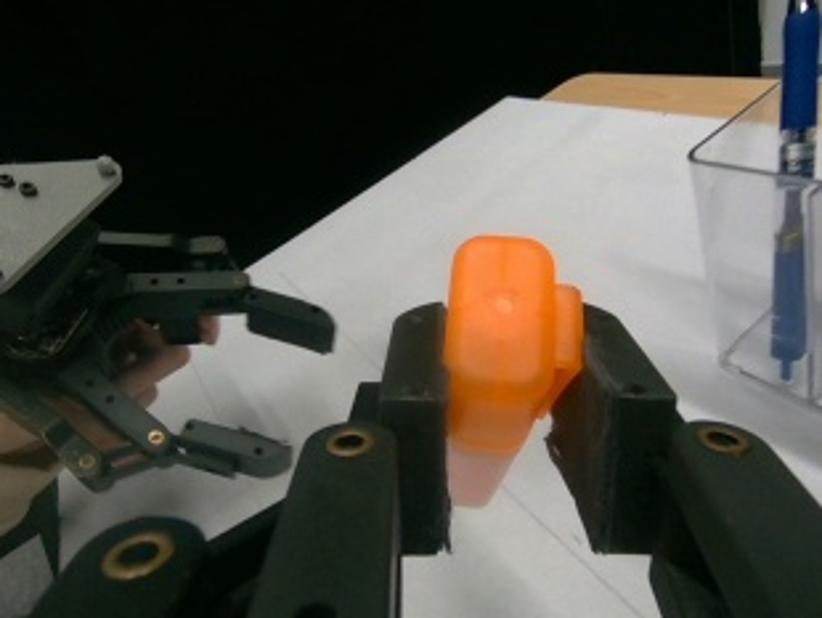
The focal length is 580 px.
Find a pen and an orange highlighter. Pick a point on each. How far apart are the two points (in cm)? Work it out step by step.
Pen: pixel (796, 139), depth ~ 20.1 cm
Orange highlighter: pixel (515, 314), depth ~ 8.4 cm
Gap in the image plane ~ 12.8 cm
Depth gap = 20.1 - 8.4 = 11.7 cm
Distance = sqrt(gap in the image plane**2 + depth gap**2) = sqrt(12.8**2 + 11.7**2) = 17.3 cm
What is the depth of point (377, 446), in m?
0.071
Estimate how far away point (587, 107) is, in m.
0.505
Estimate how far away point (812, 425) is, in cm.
21.3
